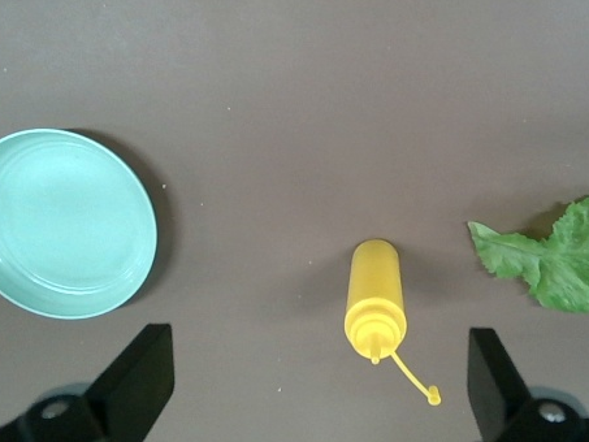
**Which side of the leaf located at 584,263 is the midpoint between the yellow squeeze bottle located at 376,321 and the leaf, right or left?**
Left.

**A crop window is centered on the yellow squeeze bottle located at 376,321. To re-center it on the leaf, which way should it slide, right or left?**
Right.

